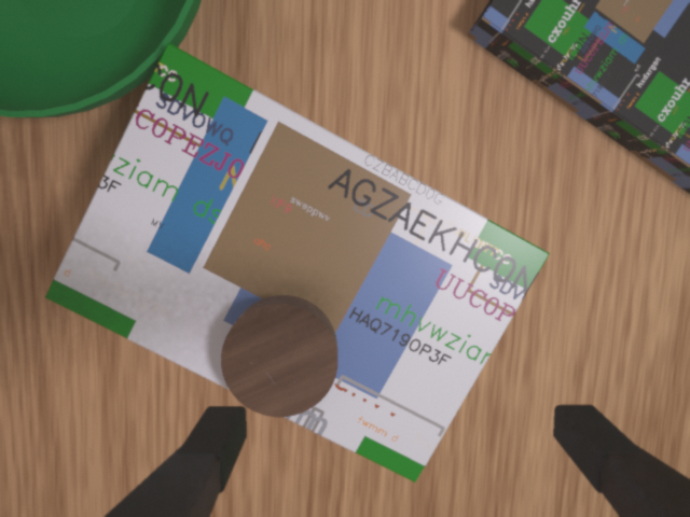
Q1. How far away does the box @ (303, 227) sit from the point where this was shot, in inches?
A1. 10.0 in.

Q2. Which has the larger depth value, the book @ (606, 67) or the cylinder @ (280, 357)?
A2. The book.

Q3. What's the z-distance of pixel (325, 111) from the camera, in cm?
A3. 32.8 cm.

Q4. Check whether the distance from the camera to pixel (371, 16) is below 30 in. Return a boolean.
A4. True

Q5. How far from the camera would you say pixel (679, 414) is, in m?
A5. 0.359 m.

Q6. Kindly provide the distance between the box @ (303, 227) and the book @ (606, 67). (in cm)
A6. 19.2 cm.

